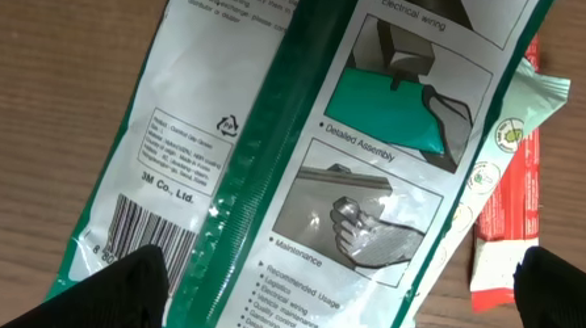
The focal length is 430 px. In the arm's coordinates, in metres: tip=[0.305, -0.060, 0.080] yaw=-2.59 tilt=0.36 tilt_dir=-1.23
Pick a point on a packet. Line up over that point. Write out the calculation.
Packet: at (301, 138)
Spot straight below the gripper: (322, 197)
Error right in the picture: about -0.008 m
Error up in the picture: about 0.021 m
Picture right, in the arm's axes = (cos(yaw), sin(yaw)) = (cos(-2.59), sin(-2.59)) = (-0.852, -0.524)
Picture up, in the arm's axes = (-sin(yaw), cos(yaw)) = (0.524, -0.852)
Move = error right * picture right + error up * picture up = -0.008 * (-0.852, -0.524) + 0.021 * (0.524, -0.852) = (0.018, -0.014) m
Target = tip + move = (0.305, -0.060) + (0.018, -0.014) = (0.323, -0.074) m
Length of the move = sqrt(0.018^2 + (-0.014)^2) = 0.023 m
Lined up before moving (within 0.02 m)? 0.023 >= 0.02, so no
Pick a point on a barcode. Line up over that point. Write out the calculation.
Barcode: at (138, 230)
Spot straight below the gripper: (322, 197)
Error right in the picture: about -0.072 m
Error up in the picture: about -0.017 m
Picture right, in the arm's axes = (cos(yaw), sin(yaw)) = (cos(-2.59), sin(-2.59)) = (-0.852, -0.524)
Picture up, in the arm's axes = (-sin(yaw), cos(yaw)) = (0.524, -0.852)
Move = error right * picture right + error up * picture up = -0.072 * (-0.852, -0.524) + (-0.017) * (0.524, -0.852) = (0.052, 0.052) m
Target = tip + move = (0.305, -0.060) + (0.052, 0.052) = (0.357, -0.008) m
Length of the move = sqrt(0.052^2 + 0.052^2) = 0.074 m
Lined up before moving (within 0.02 m)? 0.074 >= 0.02, so no
